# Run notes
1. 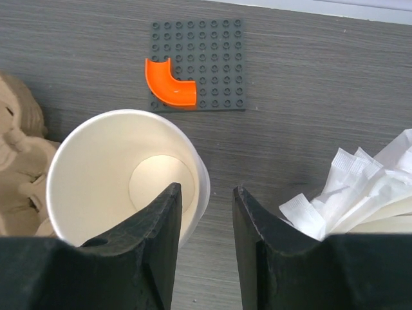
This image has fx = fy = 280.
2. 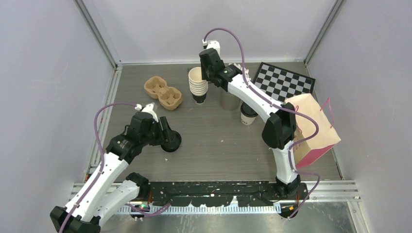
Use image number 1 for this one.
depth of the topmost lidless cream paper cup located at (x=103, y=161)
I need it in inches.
Maybe 7.6 inches.
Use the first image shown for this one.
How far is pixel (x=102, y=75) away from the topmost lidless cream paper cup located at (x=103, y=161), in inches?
The distance is about 9.4 inches.
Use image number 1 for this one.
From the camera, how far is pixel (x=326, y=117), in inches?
14.3 inches.
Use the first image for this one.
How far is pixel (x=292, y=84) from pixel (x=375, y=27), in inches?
approx 5.6 inches
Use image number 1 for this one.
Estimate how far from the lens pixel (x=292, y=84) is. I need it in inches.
14.7 inches from the camera.
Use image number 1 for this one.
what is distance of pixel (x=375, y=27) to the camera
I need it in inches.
Maybe 14.9 inches.
